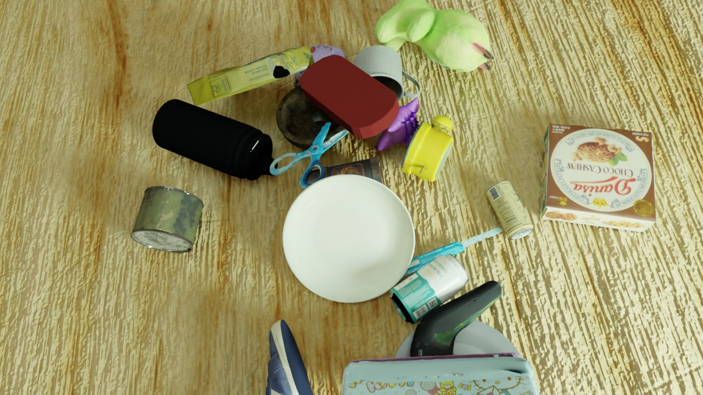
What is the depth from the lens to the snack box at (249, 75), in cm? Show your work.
Edges: (189, 93), (312, 56)
Physical size across the view ≈ 20.6 cm
Size in the image = √((312 - 189)² + (93 - 56)²) = 128 px
Focal length ≈ 500 px
Depth = focal length × physical size / size in the image = 500 × 20.6 / 128 = 80.5 cm
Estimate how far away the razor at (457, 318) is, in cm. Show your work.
Edges: (488, 281), (425, 356)
Physical size across the view ≈ 12.6 cm
Size in the image = √((488 - 425)² + (356 - 281)²) = 98 px
Depth = focal length × physical size / size in the image = 500 × 12.6 / 98 = 64.3 cm
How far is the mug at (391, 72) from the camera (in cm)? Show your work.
Edges: (362, 49), (420, 94)
Physical size across the view ≈ 12.1 cm
Size in the image = √((420 - 362)² + (94 - 49)²) = 73 px
Depth = focal length × physical size / size in the image = 500 × 12.1 / 73 = 82.9 cm
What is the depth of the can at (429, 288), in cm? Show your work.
Edges: (396, 310), (461, 264)
Physical size across the view ≈ 10.8 cm
Size in the image = √((461 - 396)² + (310 - 264)²) = 80 px
Depth = focal length × physical size / size in the image = 500 × 10.8 / 80 = 67.5 cm
